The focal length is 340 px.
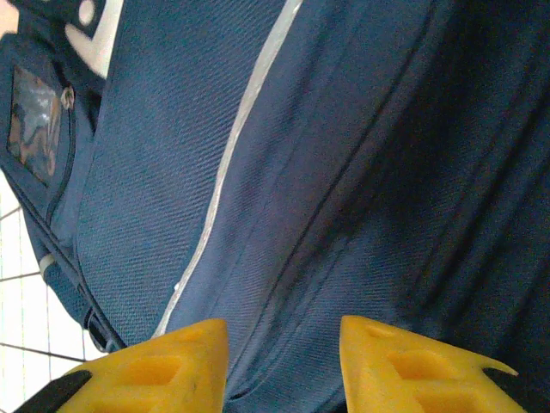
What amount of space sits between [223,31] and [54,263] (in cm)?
24.1

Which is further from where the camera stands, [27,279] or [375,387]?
[27,279]

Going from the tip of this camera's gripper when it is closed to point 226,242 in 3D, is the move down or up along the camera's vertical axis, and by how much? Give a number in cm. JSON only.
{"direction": "up", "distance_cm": 2.2}

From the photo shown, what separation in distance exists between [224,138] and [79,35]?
0.141 meters

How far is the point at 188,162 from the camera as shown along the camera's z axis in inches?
5.83

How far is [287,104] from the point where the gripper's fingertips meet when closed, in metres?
0.070

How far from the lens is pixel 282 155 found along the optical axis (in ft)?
0.372

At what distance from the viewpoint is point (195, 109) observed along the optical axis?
143 millimetres

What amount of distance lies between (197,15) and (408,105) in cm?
9.4

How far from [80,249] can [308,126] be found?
0.576 feet

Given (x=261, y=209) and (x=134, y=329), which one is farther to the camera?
(x=134, y=329)

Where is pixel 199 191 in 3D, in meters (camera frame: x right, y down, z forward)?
(-0.032, -0.008, 0.147)

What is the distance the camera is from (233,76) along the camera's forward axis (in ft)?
0.427

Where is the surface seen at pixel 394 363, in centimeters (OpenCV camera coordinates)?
(2.4, 3.1, 6.9)

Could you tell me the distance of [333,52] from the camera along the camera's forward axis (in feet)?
0.327

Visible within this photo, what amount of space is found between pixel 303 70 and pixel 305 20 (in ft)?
0.047

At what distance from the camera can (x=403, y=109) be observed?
98 mm

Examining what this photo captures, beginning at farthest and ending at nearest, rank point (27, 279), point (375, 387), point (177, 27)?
point (27, 279), point (177, 27), point (375, 387)

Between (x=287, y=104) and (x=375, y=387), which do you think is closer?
(x=375, y=387)

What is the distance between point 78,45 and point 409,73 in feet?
0.661

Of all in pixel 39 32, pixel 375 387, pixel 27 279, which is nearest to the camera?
pixel 375 387

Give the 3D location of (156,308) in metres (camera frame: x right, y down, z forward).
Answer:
(-0.060, 0.050, 0.171)

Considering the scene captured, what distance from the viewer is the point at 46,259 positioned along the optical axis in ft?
0.913

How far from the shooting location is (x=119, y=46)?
16.5 centimetres

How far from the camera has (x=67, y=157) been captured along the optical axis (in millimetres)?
227

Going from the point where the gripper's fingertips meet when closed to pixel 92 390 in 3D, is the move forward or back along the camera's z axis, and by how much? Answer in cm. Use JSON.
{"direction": "back", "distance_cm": 3.5}

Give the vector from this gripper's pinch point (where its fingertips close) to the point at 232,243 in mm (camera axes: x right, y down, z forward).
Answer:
(-18, -22, 37)
